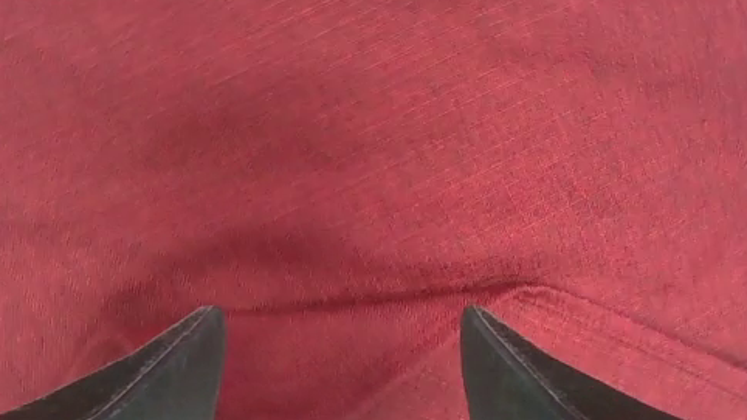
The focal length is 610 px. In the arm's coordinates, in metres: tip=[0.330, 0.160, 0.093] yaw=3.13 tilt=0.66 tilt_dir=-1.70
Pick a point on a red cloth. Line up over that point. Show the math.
Red cloth: pixel (340, 104)
Where the gripper would land: (324, 248)
Offset right in the picture: about 0.006 m
Offset up in the picture: about 0.052 m
Picture right, in the arm's axes = (cos(yaw), sin(yaw)) = (cos(3.13), sin(3.13)) = (-1.000, 0.012)
Picture up, in the arm's axes = (-sin(yaw), cos(yaw)) = (-0.012, -1.000)
Move = offset right * picture right + offset up * picture up = 0.006 * (-1.000, 0.012) + 0.052 * (-0.012, -1.000) = (-0.007, -0.052) m
Goal = tip + move = (0.330, 0.160) + (-0.007, -0.052) = (0.323, 0.108) m
Distance to move = sqrt((-0.007)^2 + (-0.052)^2) = 0.052 m
Already lined up (within 0.02 m)? 0.052 >= 0.02, so no
